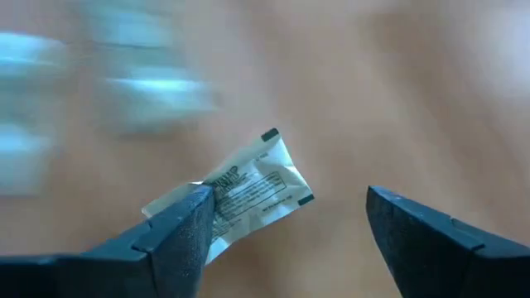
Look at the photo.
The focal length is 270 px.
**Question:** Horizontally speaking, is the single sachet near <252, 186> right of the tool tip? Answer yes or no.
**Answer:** no

